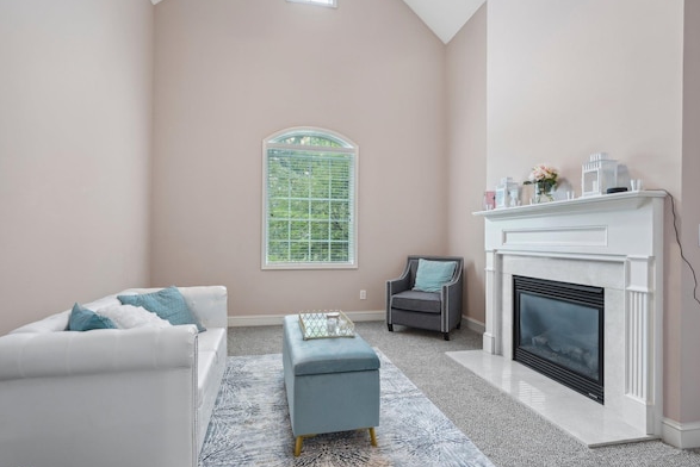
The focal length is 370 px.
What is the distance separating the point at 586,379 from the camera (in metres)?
2.65

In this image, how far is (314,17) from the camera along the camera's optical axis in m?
5.00

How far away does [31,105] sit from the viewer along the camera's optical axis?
2166 millimetres

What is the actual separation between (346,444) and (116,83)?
3.60 m

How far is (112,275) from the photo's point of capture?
3299mm

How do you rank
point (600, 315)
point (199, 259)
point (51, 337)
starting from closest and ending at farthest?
point (51, 337)
point (600, 315)
point (199, 259)

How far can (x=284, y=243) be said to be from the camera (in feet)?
16.2

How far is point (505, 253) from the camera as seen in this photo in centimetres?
349

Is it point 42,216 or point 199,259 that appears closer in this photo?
point 42,216

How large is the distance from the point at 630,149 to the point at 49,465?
135 inches

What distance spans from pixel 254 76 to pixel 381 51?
180cm

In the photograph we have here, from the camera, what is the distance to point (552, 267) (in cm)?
296

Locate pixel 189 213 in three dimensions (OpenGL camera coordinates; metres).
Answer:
(-2.05, 0.25, -4.61)

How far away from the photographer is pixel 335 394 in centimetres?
193

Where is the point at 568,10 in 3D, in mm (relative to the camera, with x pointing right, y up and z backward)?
(1633, 1675, -2819)

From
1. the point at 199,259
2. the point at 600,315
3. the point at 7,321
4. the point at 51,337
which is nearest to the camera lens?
the point at 51,337

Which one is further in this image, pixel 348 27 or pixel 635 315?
pixel 348 27

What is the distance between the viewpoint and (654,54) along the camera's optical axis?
220 centimetres

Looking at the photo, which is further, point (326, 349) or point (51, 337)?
point (326, 349)

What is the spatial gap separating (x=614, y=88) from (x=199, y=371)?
309cm

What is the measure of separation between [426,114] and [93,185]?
421 cm

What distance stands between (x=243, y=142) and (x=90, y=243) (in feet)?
7.88

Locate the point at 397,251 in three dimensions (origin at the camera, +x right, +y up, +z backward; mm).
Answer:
(673, -265, -5222)
